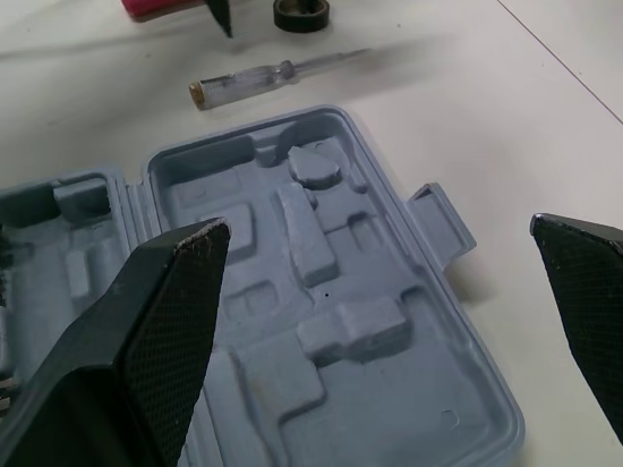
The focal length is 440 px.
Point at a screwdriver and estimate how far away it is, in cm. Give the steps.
Pixel: (210, 93)
Edge pixels: (192, 98), (340, 62)
Size in pixels = √((340 − 192)² + (98 − 62)²) = 152 px
Real size ≈ 10.4 cm
Distance from the camera = focal length × real size / size in pixels = 440 × 10.4 / 152 = 30.1 cm
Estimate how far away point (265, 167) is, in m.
0.250
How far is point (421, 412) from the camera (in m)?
0.183
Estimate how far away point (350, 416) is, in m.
0.182
